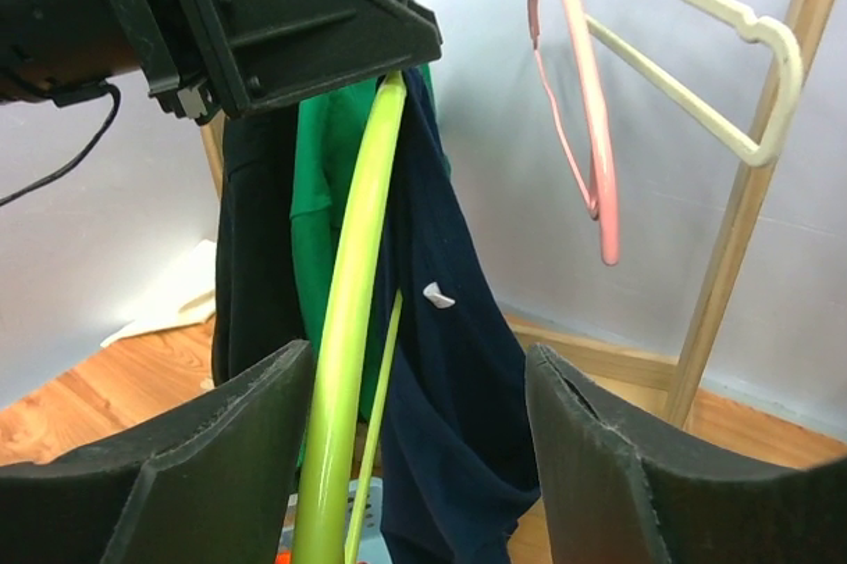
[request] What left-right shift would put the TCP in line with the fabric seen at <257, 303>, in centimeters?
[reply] Close to 11.0 cm to the left.
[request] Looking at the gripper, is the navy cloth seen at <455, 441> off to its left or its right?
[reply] Going by the photo, right.
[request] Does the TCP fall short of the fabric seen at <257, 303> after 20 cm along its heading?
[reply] Nope.
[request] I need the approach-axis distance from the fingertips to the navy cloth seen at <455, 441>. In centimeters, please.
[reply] I'd say 4.6 cm.
